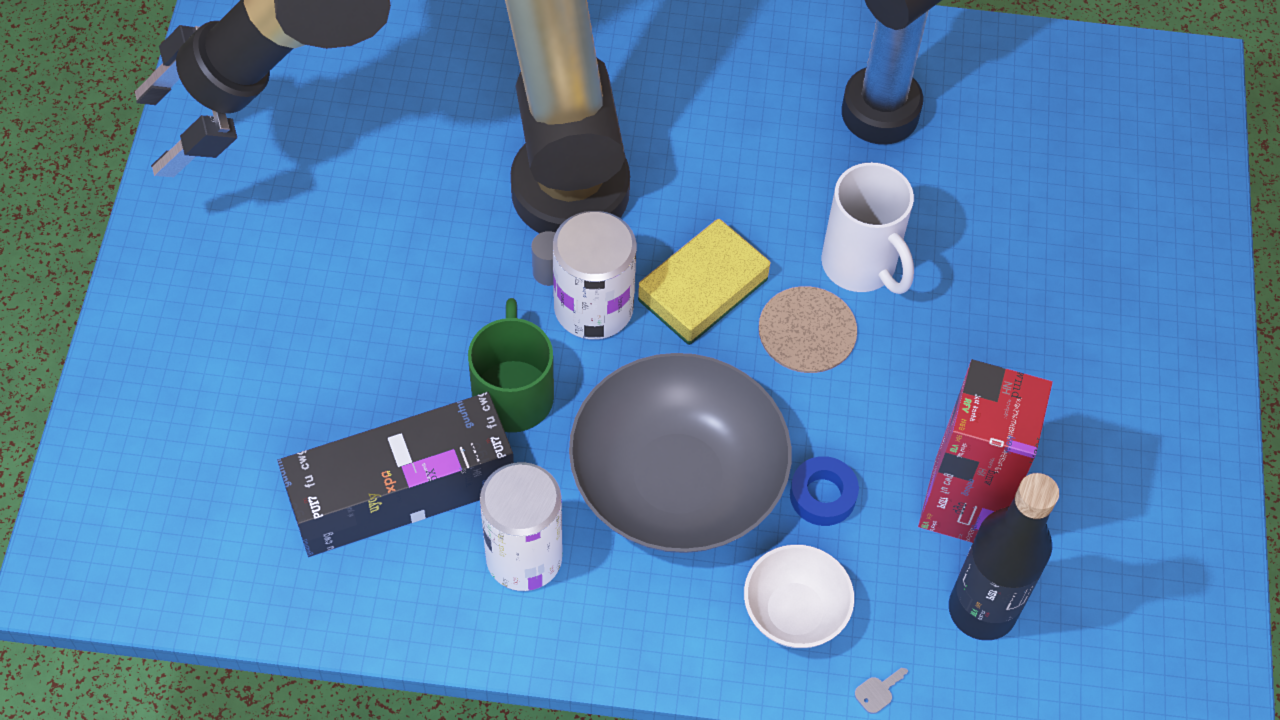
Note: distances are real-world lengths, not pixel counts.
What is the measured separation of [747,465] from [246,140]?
1.951 ft

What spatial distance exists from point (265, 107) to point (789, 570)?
2.300 ft

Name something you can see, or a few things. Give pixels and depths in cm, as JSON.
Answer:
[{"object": "can", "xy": [594, 274], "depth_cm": 167.8}, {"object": "mug", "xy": [512, 367], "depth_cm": 175.1}]

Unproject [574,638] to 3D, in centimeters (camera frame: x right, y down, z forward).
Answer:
(-5.6, 23.6, 162.7)

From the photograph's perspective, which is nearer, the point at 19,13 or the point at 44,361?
the point at 44,361

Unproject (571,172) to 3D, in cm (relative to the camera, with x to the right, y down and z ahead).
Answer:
(-6.2, -17.0, 174.0)

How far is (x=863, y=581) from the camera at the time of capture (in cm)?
166.0

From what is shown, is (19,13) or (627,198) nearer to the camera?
(627,198)

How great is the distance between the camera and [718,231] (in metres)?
1.799

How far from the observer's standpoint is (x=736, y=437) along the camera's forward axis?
1.714 meters

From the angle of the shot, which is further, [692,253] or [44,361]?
[44,361]

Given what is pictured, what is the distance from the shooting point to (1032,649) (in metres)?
1.634

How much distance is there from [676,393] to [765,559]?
0.183 metres

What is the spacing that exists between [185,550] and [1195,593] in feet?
2.870

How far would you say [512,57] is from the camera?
193.2 centimetres

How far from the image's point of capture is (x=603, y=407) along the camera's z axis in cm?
170.3

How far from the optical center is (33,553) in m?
1.651

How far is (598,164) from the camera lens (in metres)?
1.736
